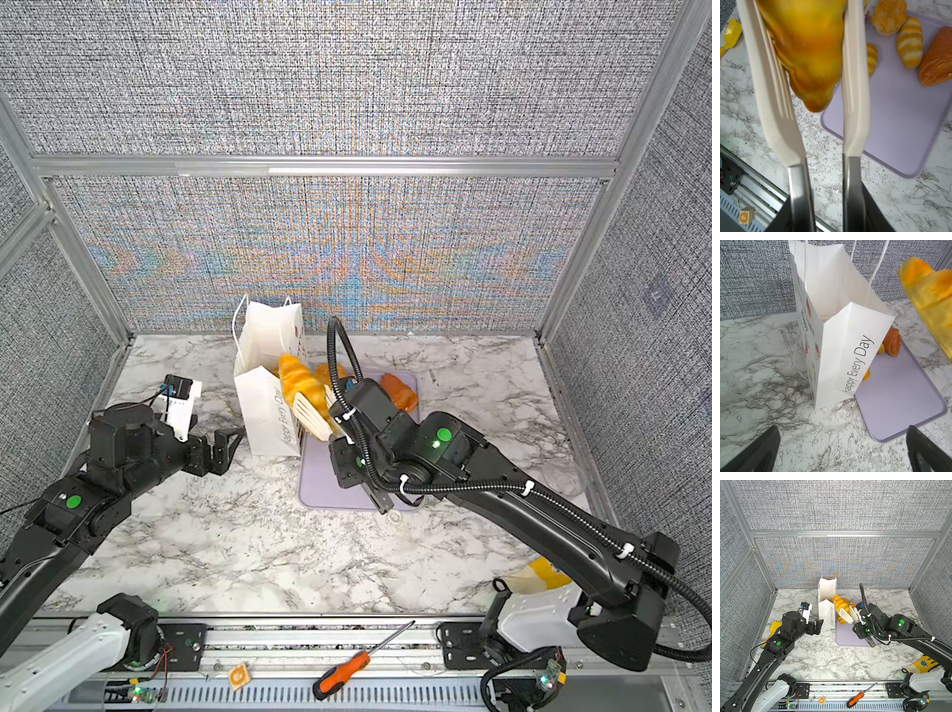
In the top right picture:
**How much length does the striped croissant located at x=910, y=42 have (millimetres)? Format: JSON**
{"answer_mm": 128}

**Please compare the lilac tray located at x=901, y=130 and the yellow scoop located at x=729, y=38 and say which is nearer to the camera. Format: JSON**
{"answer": "lilac tray"}

**Which of the puff located at x=888, y=17 and the golden croissant located at x=810, y=50 is the camera farther from? Format: JSON**
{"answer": "puff"}

